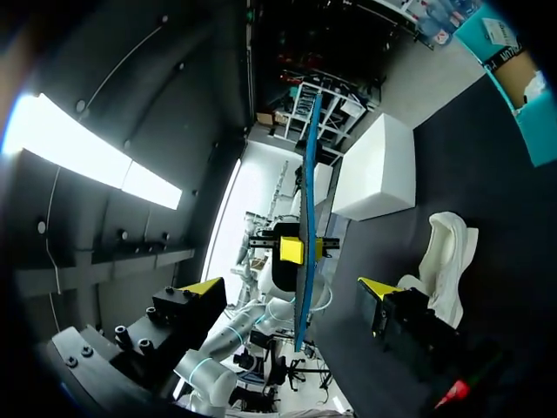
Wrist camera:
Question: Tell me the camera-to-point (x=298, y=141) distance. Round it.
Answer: 454 cm

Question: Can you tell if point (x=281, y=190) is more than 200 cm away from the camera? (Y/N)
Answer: Y

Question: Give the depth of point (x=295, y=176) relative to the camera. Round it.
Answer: 489 cm

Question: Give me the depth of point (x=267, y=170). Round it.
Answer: 500 cm

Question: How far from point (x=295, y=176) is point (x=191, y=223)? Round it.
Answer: 319 cm

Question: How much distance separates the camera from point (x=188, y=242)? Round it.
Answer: 448 cm

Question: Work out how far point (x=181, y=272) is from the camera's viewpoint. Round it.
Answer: 434 cm

